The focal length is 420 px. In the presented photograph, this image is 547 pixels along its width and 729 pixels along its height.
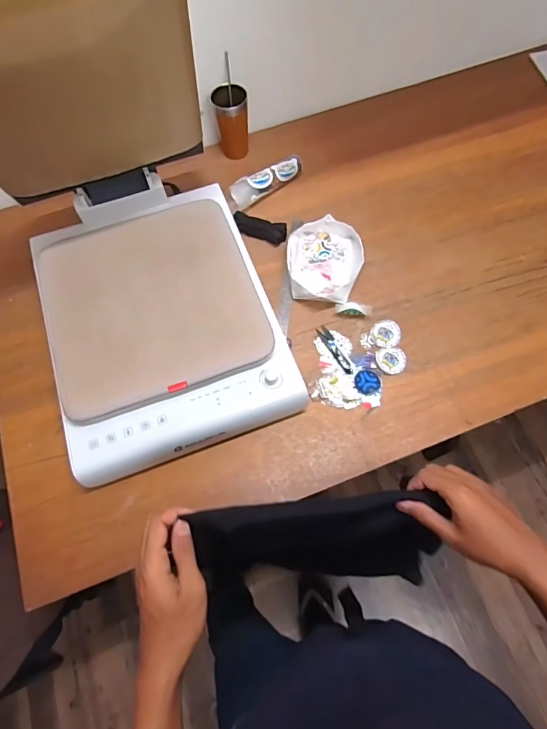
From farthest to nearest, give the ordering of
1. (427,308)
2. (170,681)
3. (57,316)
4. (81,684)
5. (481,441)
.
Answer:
(481,441) → (81,684) → (427,308) → (57,316) → (170,681)

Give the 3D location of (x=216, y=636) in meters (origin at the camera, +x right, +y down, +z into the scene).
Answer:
(-0.126, 0.602, 0.926)

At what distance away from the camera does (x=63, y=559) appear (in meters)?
0.714

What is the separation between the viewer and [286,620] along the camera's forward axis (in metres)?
1.379

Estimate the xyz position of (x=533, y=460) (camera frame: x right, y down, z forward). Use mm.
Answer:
(928, 341, 1495)

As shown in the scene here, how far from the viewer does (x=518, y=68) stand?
1.118 metres

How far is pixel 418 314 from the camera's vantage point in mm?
885

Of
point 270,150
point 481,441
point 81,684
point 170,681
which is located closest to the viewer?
point 170,681

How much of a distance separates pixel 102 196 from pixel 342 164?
0.598 meters

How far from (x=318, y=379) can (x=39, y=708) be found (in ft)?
4.473

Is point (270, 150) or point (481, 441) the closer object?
point (270, 150)

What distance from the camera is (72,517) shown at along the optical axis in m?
0.733

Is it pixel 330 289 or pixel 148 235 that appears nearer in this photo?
pixel 148 235

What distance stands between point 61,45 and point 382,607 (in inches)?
62.48

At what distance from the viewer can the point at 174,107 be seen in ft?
2.492

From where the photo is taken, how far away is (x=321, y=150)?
1106 mm

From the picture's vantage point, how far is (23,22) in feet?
1.703

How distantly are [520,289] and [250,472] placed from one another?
0.691 meters

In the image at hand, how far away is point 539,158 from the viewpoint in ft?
3.312

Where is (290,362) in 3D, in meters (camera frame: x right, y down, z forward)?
(0.031, -0.003, 0.763)

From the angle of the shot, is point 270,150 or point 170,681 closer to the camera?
point 170,681

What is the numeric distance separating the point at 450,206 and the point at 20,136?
34.73 inches

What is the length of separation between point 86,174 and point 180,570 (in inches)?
31.28
